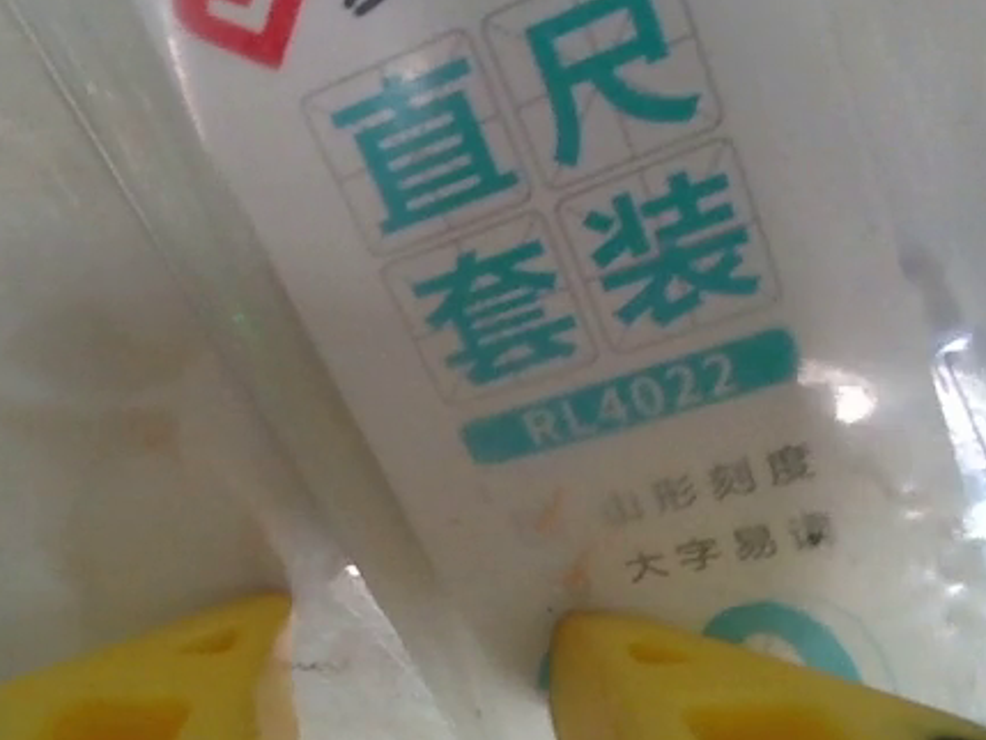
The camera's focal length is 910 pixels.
### what's the in-plane offset to the teal-printed white card @ (x=578, y=180) from the tool tip's line
In cm, please. Answer in JSON. Use signs: + is right and up.
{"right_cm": 1.3, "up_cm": 4.7}

### how far forward must the claw go to be level with the teal-printed white card @ (x=578, y=180)
In cm, please. Answer in JSON.
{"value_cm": 0.6}

